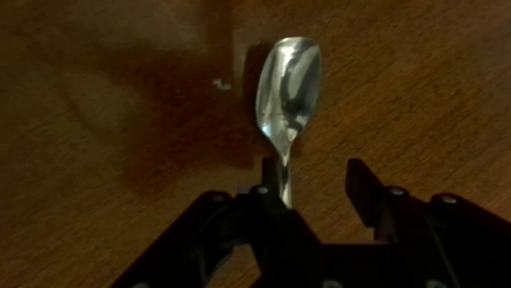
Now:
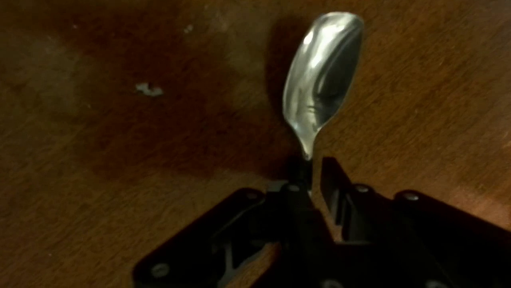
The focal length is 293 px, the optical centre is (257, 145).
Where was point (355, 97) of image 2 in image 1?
[378, 112]
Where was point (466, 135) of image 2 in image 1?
[476, 162]
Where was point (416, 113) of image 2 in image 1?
[430, 134]
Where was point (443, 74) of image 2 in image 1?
[454, 103]
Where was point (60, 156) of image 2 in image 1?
[146, 127]
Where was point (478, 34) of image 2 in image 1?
[485, 72]
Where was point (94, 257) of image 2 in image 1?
[153, 218]
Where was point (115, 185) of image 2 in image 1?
[181, 158]
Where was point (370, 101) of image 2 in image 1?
[390, 117]
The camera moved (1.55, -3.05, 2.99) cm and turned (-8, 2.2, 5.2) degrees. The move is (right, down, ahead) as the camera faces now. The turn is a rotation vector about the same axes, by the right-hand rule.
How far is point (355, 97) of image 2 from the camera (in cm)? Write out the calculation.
Match in image 1: (378, 112)
Lens distortion: small
Corrected for the turn = (378, 112) rotated by (8, -2.2, -5.2) degrees = (363, 60)
Parallax in y = 60 - 97 = -37 px
Pixels from centre = 60 - 145 = -85 px
Depth = (focal length * move down - pixels from centre * move ahead) / parallax = (293 * (-3.05) - (-85) * 2.99) / (-37) = (-893.65 - (-254.15)) / (-37) = -639.5 / (-37) = 17.3 cm
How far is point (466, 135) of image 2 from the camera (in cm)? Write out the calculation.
Match in image 1: (476, 162)
Lens distortion: small
Corrected for the turn = (476, 162) rotated by (8, -2.2, -5.2) degrees = (459, 102)
Parallax in y = 102 - 135 = -33 px
Pixels from centre = 102 - 145 = -43 px
Depth = (focal length * move down - pixels from centre * move ahead) / parallax = (293 * (-3.05) - (-43) * 2.99) / (-33) = (-893.65 - (-128.57)) / (-33) = -765.08 / (-33) = 23.2 cm
